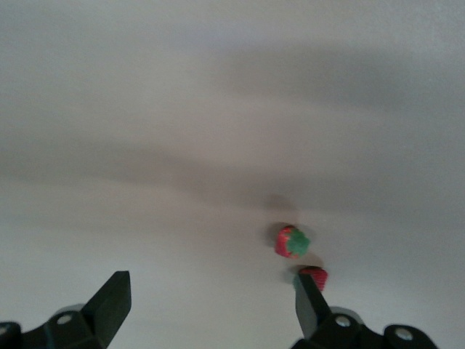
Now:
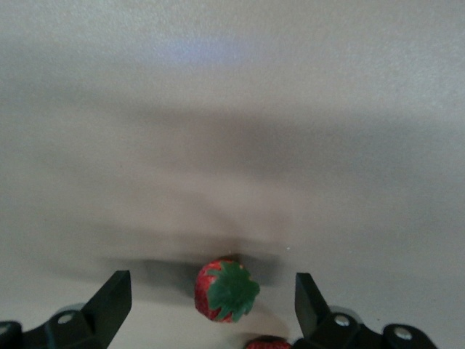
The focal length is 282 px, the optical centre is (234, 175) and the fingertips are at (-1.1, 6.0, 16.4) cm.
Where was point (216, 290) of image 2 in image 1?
[290, 243]
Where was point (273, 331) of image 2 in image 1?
[314, 264]
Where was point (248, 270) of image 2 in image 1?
[303, 232]
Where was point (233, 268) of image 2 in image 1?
[297, 232]
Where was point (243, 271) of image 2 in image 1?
[301, 233]
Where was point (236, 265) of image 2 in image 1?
[297, 230]
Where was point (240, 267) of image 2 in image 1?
[300, 231]
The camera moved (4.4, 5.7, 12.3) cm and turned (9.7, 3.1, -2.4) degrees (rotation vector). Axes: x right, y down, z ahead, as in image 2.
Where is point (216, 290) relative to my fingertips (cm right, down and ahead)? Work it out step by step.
Match in image 1: (290, 243)
Lens distortion: small
With the camera's turn undone = (290, 243) rotated by (-9.7, -3.1, 2.4) degrees = (273, 297)
Disparity in x = 273 - 216 = 57 px
Pixels from centre = 273 - 234 = 39 px
Depth = (focal length * move right - pixels from centre * move ahead) / disparity = (282 * 4.4 - 39 * 12.3) / 57 = (1240.8 - 479.7) / 57 = 761.1 / 57 = 13.4 cm
Right of the camera = (x - centre x) * depth / focal length = (216 - 234) * 13.4 / 282 = -0.9 cm
Down from the camera = (y - centre y) * depth / focal length = (290 - 175) * 13.4 / 282 = 5.5 cm
From the fingertips = (right, down, depth) - fingertips = (-0.9, 5.5, 13.4) - (-1.1, 6.0, 16.4) = (0.2, -0.5, -3.0) cm
Would closing now pinch that exact spot? maybe
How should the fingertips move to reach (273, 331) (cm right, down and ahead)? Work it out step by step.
Match in image 1: (314, 264)
Lens distortion: small
With the camera's turn undone = (314, 264) rotated by (-9.7, -3.1, 2.4) degrees = (298, 322)
Disparity in x = 298 - 273 = 25 px
Pixels from centre = 298 - 234 = 64 px
Depth = (focal length * move right - pixels from centre * move ahead) / disparity = (282 * 4.4 - 64 * 12.3) / 25 = (1240.8 - 787.2) / 25 = 453.6 / 25 = 18.1 cm
Right of the camera = (x - centre x) * depth / focal length = (273 - 234) * 18.1 / 282 = 2.5 cm
Down from the camera = (y - centre y) * depth / focal length = (331 - 175) * 18.1 / 282 = 10.0 cm
From the fingertips = (right, down, depth) - fingertips = (2.5, 10.0, 18.1) - (-1.1, 6.0, 16.4) = (3.6, 4.0, 1.7) cm
Would closing now pinch that exact spot? no
